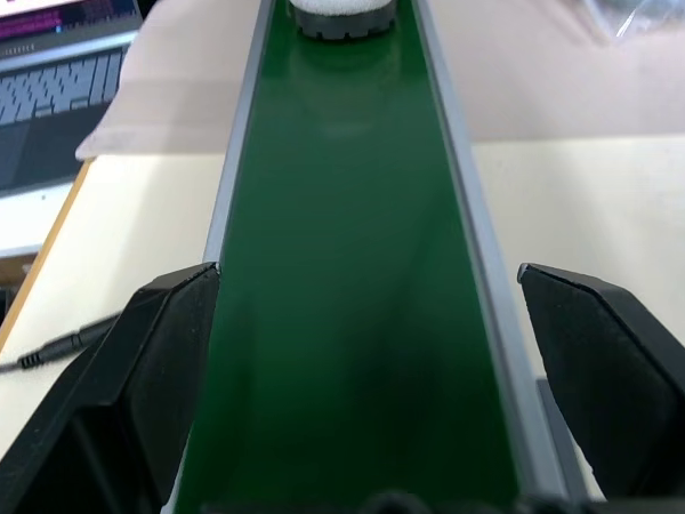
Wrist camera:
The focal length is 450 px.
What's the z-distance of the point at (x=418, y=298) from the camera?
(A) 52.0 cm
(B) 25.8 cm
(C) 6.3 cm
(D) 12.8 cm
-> (D)
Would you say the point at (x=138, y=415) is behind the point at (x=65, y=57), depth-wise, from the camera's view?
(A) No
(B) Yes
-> (A)
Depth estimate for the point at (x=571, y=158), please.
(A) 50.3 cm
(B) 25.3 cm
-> (B)
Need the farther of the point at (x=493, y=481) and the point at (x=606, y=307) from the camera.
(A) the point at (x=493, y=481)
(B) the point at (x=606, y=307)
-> (A)
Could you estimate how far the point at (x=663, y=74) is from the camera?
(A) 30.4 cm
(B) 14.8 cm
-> (A)
